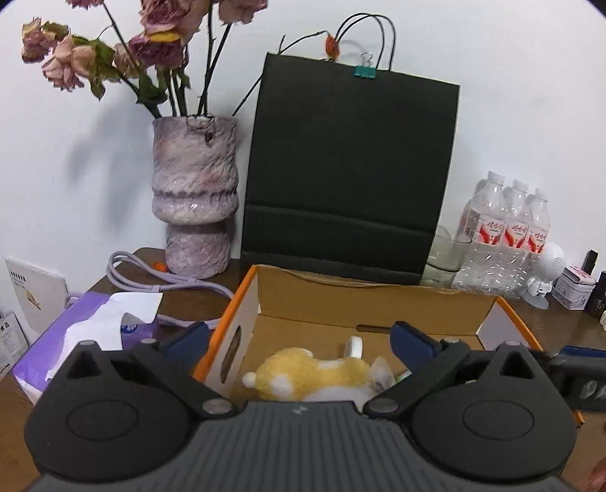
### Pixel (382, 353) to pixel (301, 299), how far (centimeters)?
About 11.6 cm.

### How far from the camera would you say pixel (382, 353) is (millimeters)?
About 306 mm.

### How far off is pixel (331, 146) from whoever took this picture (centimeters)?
About 32.1 cm.

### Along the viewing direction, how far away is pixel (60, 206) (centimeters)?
About 49.6 cm.

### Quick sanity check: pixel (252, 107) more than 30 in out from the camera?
No.

